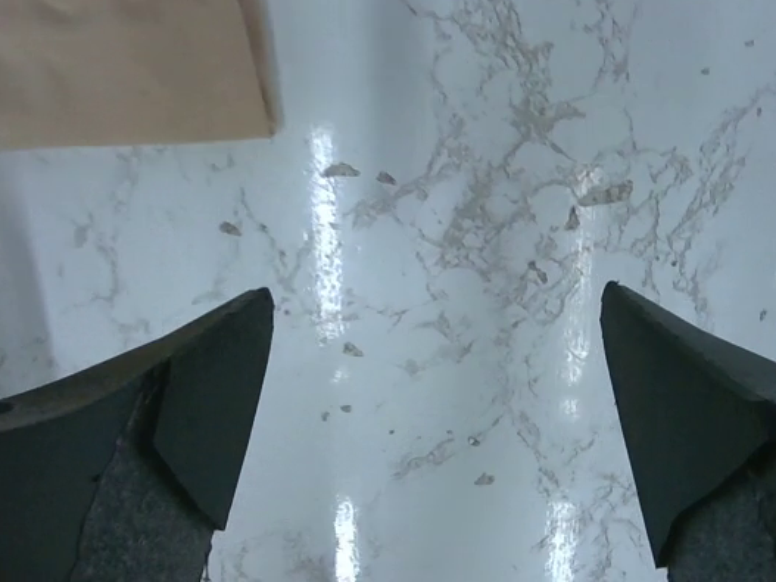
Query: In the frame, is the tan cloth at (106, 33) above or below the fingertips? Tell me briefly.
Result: In the frame, the tan cloth at (106, 33) is above the fingertips.
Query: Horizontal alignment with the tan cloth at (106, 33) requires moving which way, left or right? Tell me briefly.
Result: Easy: left.
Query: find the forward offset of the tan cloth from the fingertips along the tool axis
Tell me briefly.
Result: 13cm in the pointing direction.
